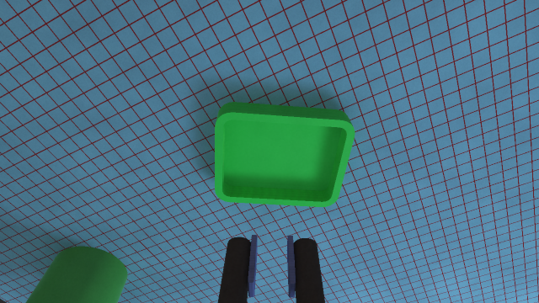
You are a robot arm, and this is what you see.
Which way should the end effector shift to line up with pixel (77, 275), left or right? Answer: My answer: left.
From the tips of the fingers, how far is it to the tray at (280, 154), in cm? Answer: 10.9 cm.
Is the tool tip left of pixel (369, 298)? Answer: Yes.
